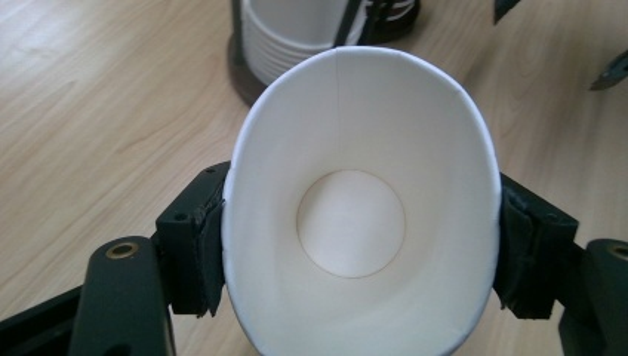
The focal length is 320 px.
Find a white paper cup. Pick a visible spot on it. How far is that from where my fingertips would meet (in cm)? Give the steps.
Where the fingertips would meet: at (343, 196), depth ~ 11.2 cm
White paper cup: at (360, 232), depth ~ 12.7 cm
Ahead = object depth - fingertip depth = 12.7 - 11.2 = 1.5 cm
Right of the fingertips ~ 0.8 cm
Down from the fingertips ~ 1.5 cm
Distance = sqrt(ahead**2 + right**2 + down**2) = sqrt(1.5**2 + 0.8**2 + 1.5**2) = 2.3 cm
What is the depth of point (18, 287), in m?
0.162
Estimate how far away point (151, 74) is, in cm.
22.3
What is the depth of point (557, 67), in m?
0.300
